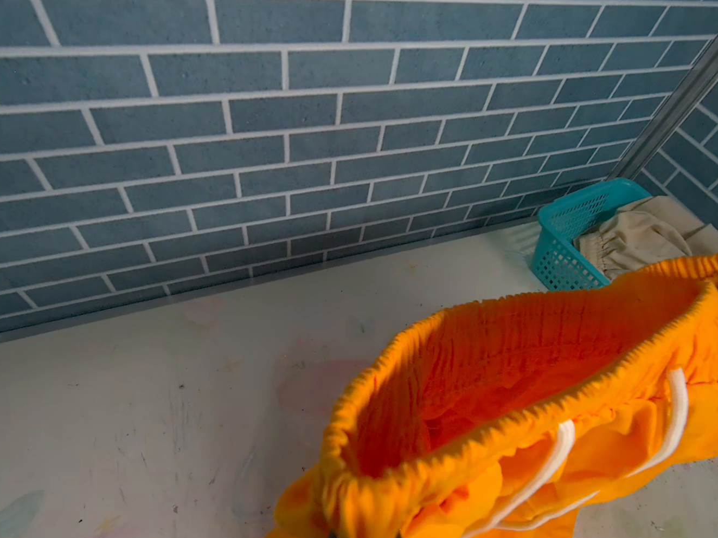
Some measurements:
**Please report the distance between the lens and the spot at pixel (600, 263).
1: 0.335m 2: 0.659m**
2

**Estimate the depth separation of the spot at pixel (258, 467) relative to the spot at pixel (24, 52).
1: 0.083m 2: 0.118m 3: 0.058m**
2

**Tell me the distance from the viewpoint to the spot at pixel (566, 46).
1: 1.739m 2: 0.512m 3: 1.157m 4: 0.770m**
2

